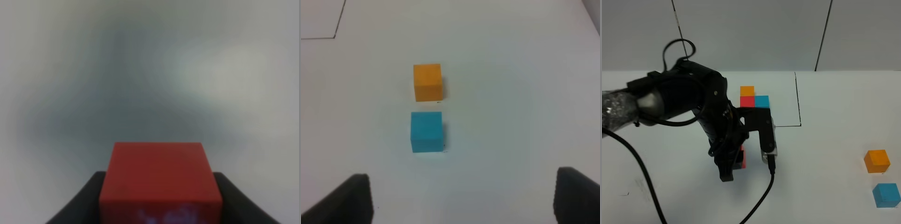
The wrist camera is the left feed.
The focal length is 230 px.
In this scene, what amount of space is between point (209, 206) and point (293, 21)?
15.9 centimetres

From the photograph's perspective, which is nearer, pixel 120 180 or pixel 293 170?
pixel 120 180

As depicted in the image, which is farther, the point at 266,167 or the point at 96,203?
the point at 266,167

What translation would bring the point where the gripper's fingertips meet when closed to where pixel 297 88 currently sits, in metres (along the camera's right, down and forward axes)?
(0.112, -0.047, 0.084)

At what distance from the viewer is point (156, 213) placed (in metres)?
0.078

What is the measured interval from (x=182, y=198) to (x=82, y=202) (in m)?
0.033

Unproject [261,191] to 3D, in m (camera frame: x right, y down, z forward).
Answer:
(0.104, 0.083, 0.214)

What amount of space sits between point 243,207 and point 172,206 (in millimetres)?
22

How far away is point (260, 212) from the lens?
0.230 ft

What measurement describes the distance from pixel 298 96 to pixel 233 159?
2.89 inches

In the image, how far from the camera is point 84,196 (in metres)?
0.079

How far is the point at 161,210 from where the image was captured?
0.256ft

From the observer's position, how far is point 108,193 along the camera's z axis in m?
0.079

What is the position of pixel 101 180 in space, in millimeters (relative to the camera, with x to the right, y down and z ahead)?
(-18, 30, 90)

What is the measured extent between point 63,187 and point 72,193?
0.011 metres

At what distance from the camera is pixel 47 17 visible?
0.183 meters

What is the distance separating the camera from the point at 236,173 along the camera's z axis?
0.210 metres

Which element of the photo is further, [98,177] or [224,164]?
[224,164]

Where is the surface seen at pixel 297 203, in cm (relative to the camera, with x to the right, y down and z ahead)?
(13.7, 9.4, 21.4)

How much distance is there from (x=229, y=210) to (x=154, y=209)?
2.4 cm

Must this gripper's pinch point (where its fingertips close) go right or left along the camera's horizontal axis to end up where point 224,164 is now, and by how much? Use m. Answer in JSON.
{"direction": "right", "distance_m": 0.062}

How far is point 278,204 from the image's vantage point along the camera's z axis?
216 millimetres

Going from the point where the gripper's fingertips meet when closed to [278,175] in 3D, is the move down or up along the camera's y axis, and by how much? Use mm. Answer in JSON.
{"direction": "down", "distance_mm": 30}

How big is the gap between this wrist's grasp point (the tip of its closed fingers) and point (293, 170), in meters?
0.163

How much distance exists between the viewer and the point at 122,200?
0.077m
